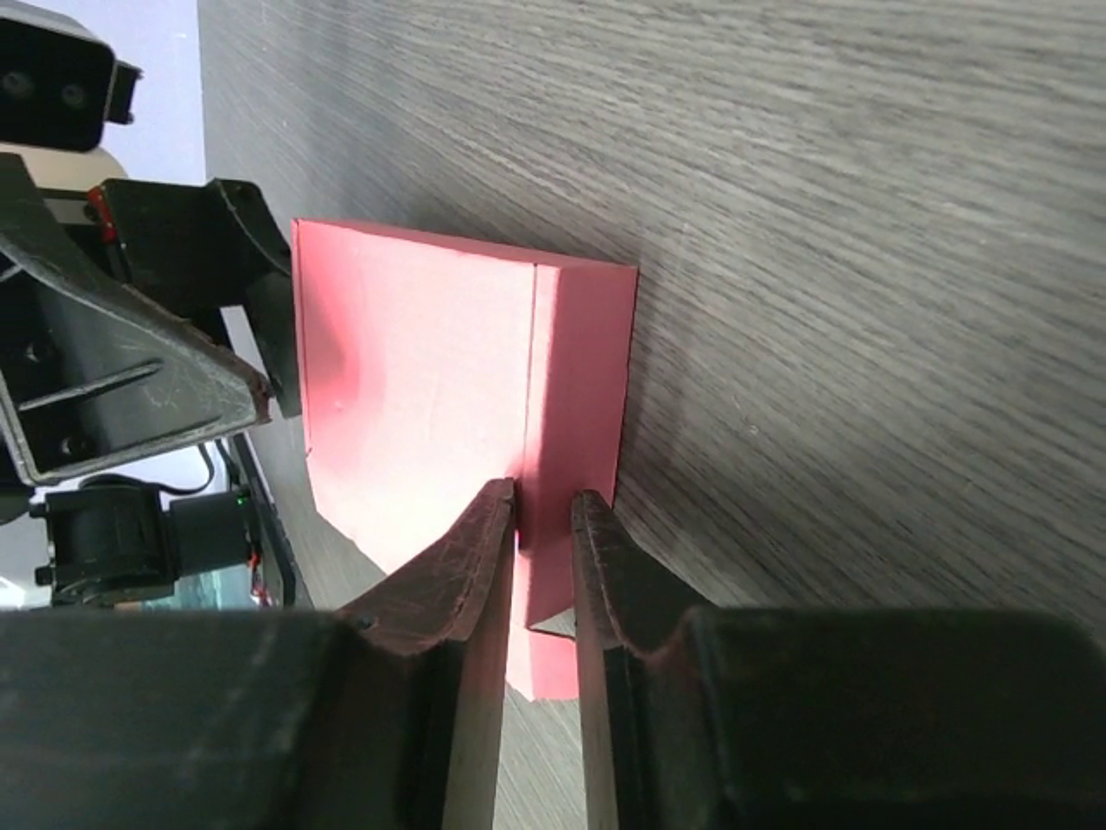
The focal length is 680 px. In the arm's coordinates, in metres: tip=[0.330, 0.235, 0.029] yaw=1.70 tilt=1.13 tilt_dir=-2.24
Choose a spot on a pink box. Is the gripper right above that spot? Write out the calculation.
Pink box: pixel (462, 362)
Where the gripper would land: (542, 496)
Gap right in the image ≈ -0.020 m
Gap up in the image ≈ 0.028 m
Image right, in the arm's axes = (cos(yaw), sin(yaw)) = (cos(1.70), sin(1.70)) = (-0.129, 0.992)
Image up, in the arm's axes = (-sin(yaw), cos(yaw)) = (-0.992, -0.129)
Move = gap right · image right + gap up · image up = -0.020 · (-0.129, 0.992) + 0.028 · (-0.992, -0.129) = (-0.025, -0.023) m
Target = tip + move = (0.330, 0.235) + (-0.025, -0.023) = (0.305, 0.212) m
Length of the move = √((-0.025)² + (-0.023)²) = 0.034 m
Lined up (within 0.02 m)? 0.034 ≥ 0.02, so no
